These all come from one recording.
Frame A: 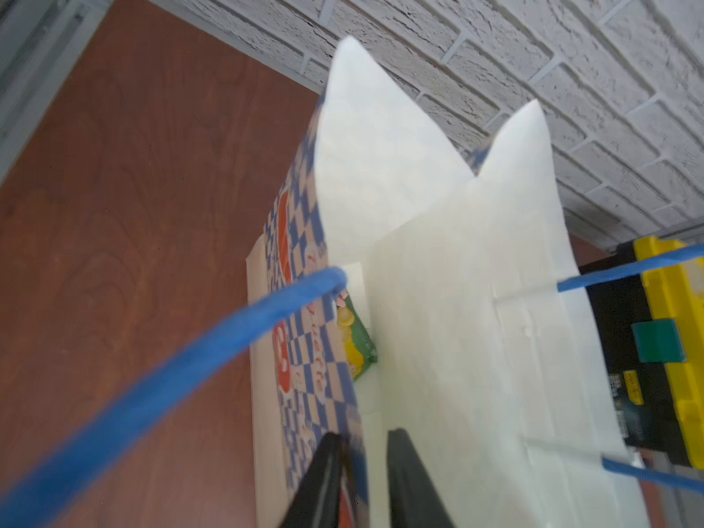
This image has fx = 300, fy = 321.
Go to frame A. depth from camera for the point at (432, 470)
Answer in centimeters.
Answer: 17.1 cm.
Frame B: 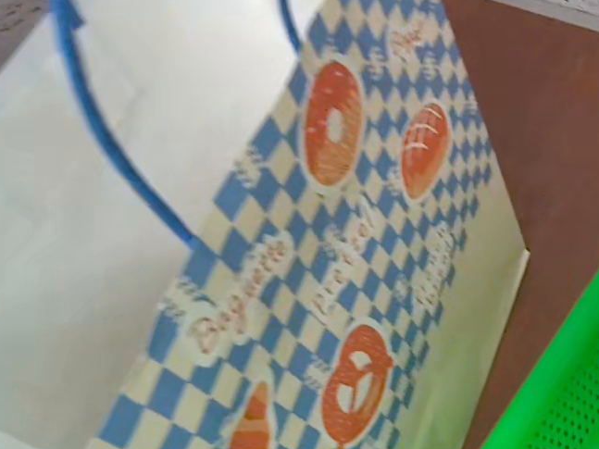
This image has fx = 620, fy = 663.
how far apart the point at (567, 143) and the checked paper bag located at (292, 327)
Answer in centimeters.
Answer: 36.0 cm.
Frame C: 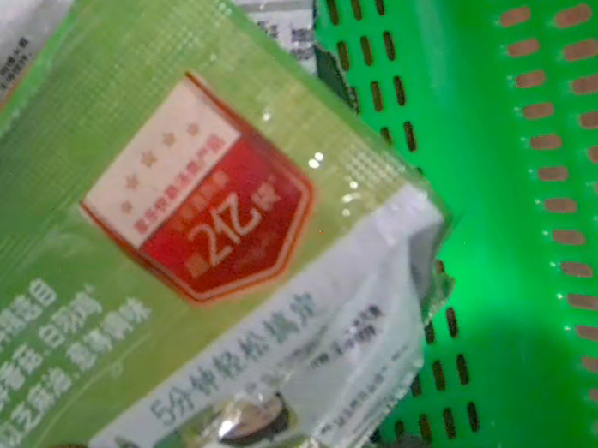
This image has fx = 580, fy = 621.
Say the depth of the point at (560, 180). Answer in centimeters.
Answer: 16.8 cm.
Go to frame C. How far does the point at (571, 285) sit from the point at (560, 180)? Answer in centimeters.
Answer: 2.5 cm.
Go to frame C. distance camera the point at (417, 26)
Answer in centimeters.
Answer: 17.3 cm.
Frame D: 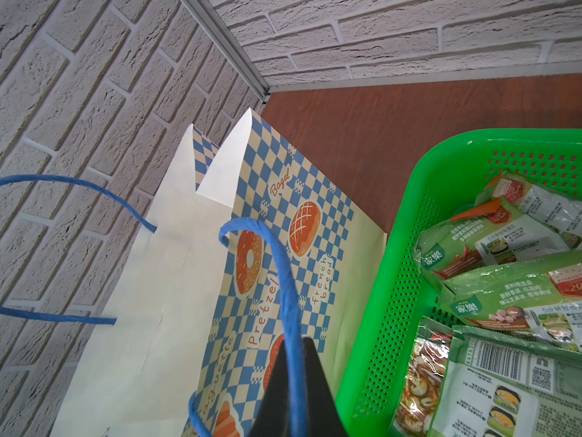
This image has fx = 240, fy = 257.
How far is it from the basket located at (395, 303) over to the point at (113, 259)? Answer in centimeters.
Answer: 58.5 cm.
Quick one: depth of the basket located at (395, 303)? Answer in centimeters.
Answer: 26.1 cm.
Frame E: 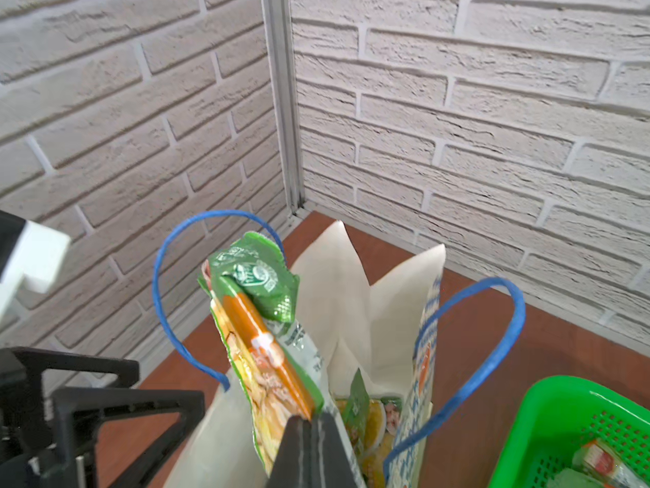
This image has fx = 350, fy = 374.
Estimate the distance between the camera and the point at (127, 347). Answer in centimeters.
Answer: 56.5 cm.
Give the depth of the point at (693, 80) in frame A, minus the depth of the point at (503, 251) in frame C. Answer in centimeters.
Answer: 21.0 cm.
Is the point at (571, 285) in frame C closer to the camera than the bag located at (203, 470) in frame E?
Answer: Yes.
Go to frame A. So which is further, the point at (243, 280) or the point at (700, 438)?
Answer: The point at (700, 438).
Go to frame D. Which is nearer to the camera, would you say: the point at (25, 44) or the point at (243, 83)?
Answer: The point at (25, 44).
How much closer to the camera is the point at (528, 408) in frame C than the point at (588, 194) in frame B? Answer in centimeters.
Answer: 28.2 cm.
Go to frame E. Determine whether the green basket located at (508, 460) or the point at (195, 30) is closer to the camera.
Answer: The green basket located at (508, 460).
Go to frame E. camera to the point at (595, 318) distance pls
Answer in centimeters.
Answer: 56.8 cm.
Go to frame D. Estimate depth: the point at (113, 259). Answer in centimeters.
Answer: 55.7 cm.
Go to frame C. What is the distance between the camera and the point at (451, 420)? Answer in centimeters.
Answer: 18.3 cm.
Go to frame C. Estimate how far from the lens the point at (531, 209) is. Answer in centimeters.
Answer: 17.5 cm.
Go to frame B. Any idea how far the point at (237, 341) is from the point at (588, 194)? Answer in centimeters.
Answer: 35.8 cm.
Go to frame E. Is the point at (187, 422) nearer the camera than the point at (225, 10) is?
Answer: Yes.
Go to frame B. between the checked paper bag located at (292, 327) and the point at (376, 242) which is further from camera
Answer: The point at (376, 242).
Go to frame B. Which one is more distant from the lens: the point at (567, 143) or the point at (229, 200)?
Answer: The point at (567, 143).
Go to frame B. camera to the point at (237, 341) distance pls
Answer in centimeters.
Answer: 22.1 cm.
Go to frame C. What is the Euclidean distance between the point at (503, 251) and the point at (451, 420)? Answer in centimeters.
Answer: 4.4 cm.
